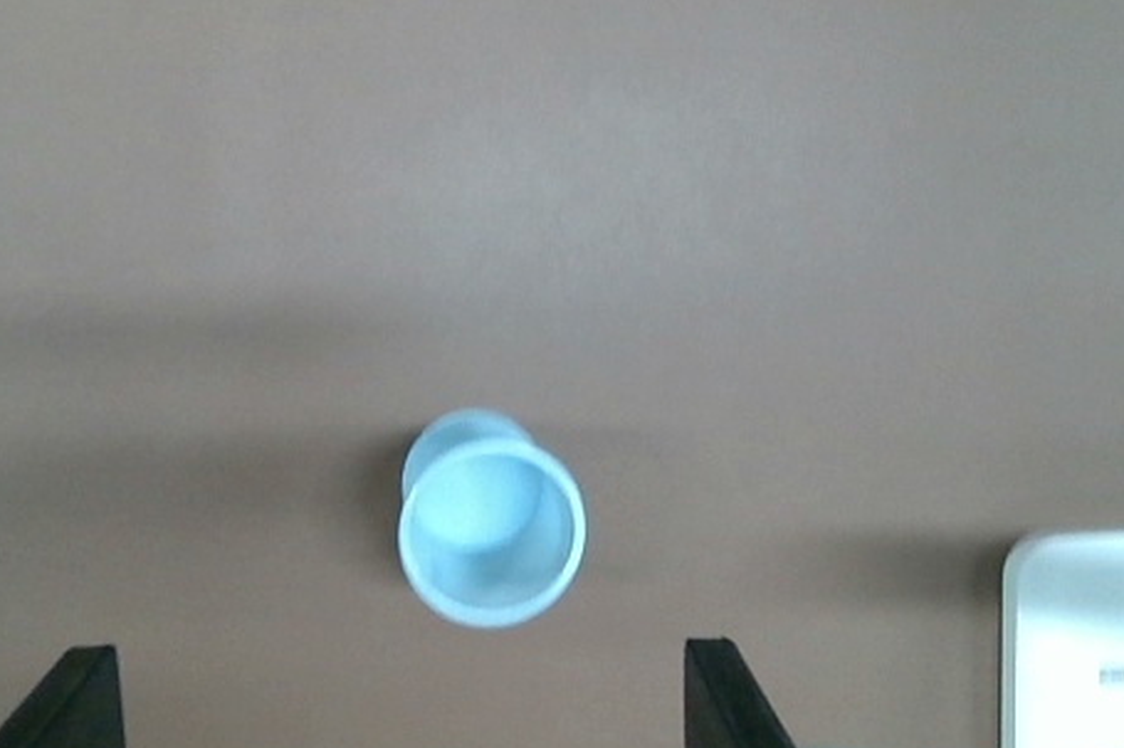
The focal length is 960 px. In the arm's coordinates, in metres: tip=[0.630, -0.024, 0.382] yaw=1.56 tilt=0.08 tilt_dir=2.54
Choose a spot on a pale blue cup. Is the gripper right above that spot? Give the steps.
Pale blue cup: at (492, 529)
Going straight down, the gripper lands at: (414, 379)
Error right in the image ≈ 0.043 m
Error up in the image ≈ -0.087 m
Image right, in the arm's axes = (cos(yaw), sin(yaw)) = (cos(1.56), sin(1.56)) = (0.011, 1.000)
Image up, in the arm's axes = (-sin(yaw), cos(yaw)) = (-1.000, 0.011)
Move = error right * image right + error up * image up = 0.043 * (0.011, 1.000) + (-0.087) * (-1.000, 0.011) = (0.087, 0.042) m
Target = tip + move = (0.630, -0.024) + (0.087, 0.042) = (0.717, 0.018) m
Length of the move = sqrt(0.087^2 + 0.042^2) = 0.097 m
Lined up (within 0.02 m)? 0.097 >= 0.02, so no
